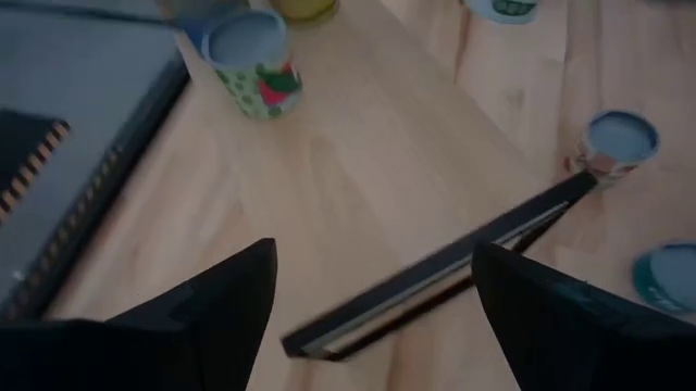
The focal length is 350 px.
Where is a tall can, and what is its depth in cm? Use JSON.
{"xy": [245, 39], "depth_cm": 26.3}
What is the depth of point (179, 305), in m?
0.064
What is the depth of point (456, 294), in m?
0.351
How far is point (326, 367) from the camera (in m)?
0.334
